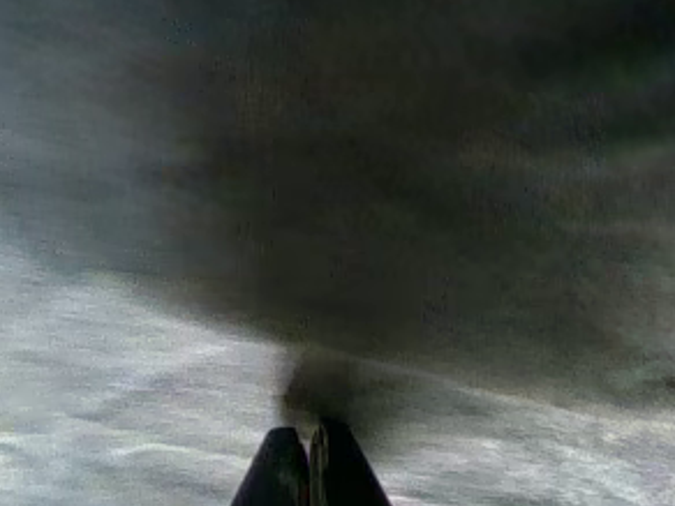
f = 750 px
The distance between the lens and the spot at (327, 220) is 0.082 metres.
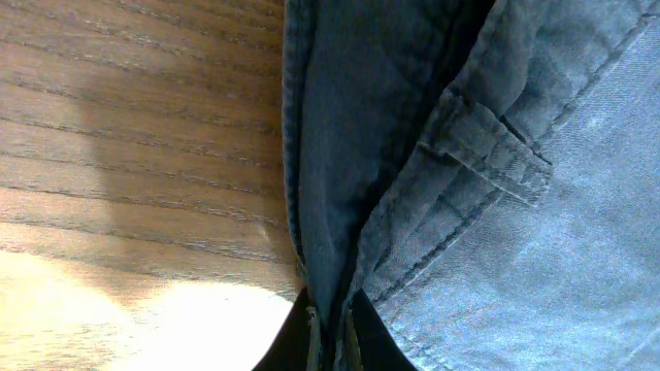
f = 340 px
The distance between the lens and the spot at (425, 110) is 0.081 metres.
